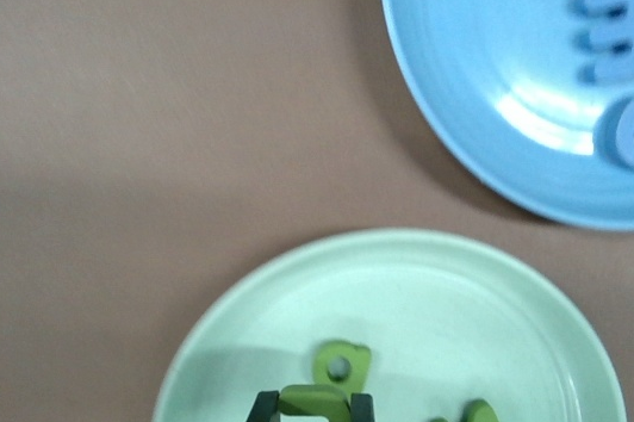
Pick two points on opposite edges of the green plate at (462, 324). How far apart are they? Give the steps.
Physical span ≈ 17.6 cm
Opposite edges: (193, 329), (623, 404)
Span in pixels = √((623 − 193)² + (404 − 329)²) = 436 px
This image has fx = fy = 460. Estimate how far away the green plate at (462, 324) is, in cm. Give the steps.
Distance = focal length × physical span / span in pixels = 460 × 17.6 / 436 = 18.6 cm
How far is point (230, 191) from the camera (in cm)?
19.8
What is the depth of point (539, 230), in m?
0.20
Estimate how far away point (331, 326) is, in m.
0.20
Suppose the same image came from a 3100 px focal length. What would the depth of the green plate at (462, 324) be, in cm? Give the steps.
Distance = focal length × physical span / span in pixels = 3100 × 17.6 / 436 = 125.1 cm
